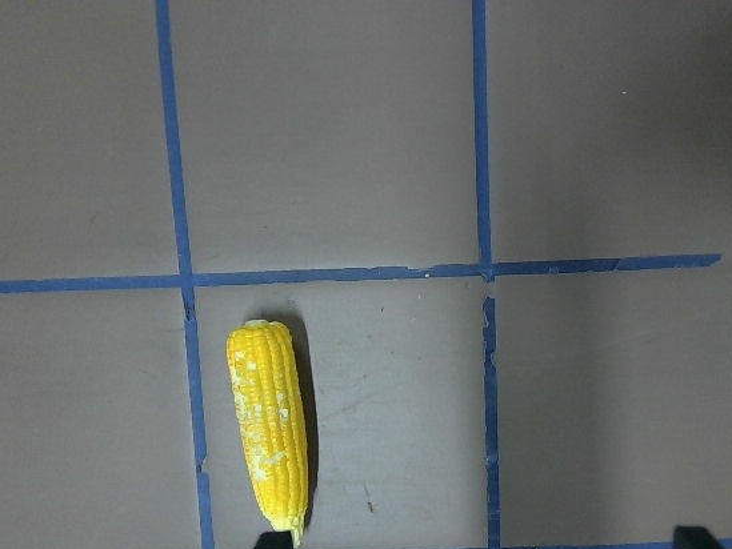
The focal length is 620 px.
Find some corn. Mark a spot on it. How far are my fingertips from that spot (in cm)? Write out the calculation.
Where the fingertips would meet: pixel (478, 543), depth ≈ 16.0 cm
Corn: pixel (262, 363), depth ≈ 45.6 cm
Ahead = object depth - fingertip depth = 45.6 - 16.0 = 29.6 cm
Right of the fingertips ≈ -13.7 cm
Down from the fingertips ≈ -2.7 cm
Distance = √(ahead² + right² + down²) = √(29.6² + (-13.7)² + (-2.7)²) = 32.7 cm
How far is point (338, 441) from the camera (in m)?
0.509
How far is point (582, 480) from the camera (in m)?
0.511
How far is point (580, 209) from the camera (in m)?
0.481
